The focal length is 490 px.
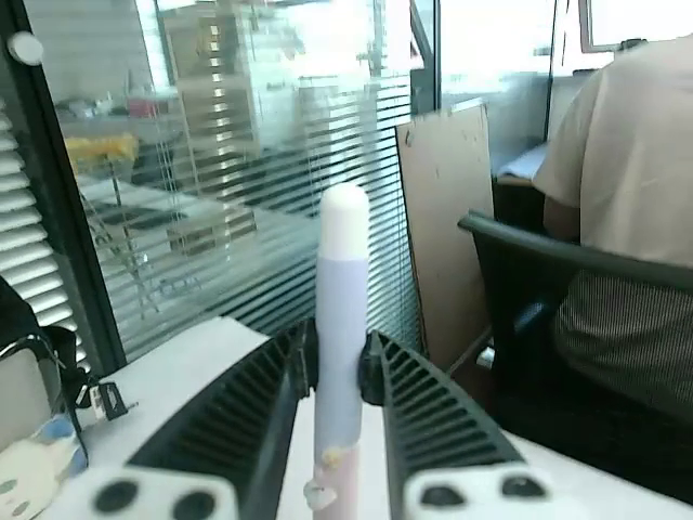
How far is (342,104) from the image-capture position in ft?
3.508

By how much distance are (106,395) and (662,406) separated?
0.706 meters

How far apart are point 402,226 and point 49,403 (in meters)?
0.932

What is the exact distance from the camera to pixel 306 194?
103.1cm

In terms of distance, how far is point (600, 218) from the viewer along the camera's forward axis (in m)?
0.793

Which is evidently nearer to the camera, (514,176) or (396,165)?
(396,165)

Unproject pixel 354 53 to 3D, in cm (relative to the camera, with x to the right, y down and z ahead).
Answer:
(-0.7, -45.2, 106.9)

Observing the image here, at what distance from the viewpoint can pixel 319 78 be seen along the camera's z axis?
3.295 feet

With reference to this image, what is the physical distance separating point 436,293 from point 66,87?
0.957 meters

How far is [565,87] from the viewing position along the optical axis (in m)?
2.008

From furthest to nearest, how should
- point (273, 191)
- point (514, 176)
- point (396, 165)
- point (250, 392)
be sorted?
point (514, 176) → point (396, 165) → point (273, 191) → point (250, 392)

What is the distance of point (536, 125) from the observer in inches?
76.28

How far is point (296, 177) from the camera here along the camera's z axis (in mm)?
999

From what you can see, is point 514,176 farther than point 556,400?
Yes

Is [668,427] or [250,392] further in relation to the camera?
[668,427]

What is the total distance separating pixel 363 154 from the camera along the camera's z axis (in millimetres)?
1142

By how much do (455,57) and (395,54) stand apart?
0.952 ft

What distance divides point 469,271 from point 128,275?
0.966 m

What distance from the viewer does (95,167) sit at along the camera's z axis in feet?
2.272

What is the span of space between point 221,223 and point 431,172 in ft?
2.019

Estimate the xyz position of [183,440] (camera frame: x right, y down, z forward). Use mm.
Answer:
(-30, 31, 86)

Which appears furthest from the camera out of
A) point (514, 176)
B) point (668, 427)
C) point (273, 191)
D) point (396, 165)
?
point (514, 176)

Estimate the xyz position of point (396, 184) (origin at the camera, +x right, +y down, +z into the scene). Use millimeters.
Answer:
(101, -194, 1249)
